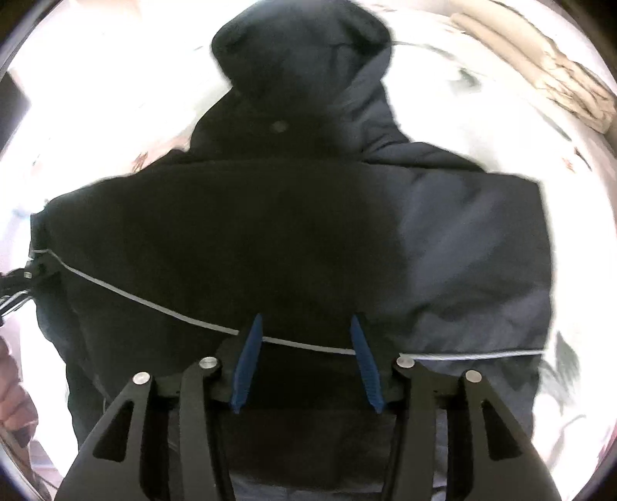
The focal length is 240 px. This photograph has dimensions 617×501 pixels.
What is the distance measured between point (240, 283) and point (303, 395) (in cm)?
6.9

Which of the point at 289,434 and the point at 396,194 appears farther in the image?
the point at 396,194

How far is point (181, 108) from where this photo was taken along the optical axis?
0.271 metres

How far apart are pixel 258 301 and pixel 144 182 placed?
0.144m

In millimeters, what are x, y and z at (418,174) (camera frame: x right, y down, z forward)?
(75, -55, 141)

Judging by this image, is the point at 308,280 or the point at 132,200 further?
the point at 132,200

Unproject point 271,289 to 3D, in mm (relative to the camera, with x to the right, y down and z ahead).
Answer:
(-19, 18, 125)

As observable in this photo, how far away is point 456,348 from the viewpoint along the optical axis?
10.5 cm

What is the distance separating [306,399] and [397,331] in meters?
0.058

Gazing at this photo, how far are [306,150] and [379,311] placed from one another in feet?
0.461

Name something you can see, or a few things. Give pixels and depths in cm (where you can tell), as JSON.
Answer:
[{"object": "white bedcover", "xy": [501, 127]}, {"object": "large black hooded jacket", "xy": [292, 215], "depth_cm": 13.6}, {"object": "beige folded cloth", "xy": [540, 73]}]

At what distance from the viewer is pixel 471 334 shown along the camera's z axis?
10.5 cm

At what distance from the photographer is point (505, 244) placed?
123 mm

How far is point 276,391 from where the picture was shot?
0.353 feet

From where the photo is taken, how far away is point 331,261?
0.420 feet

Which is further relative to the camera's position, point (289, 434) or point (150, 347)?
point (150, 347)

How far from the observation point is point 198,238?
0.446 ft

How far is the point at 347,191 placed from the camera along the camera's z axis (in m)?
0.139
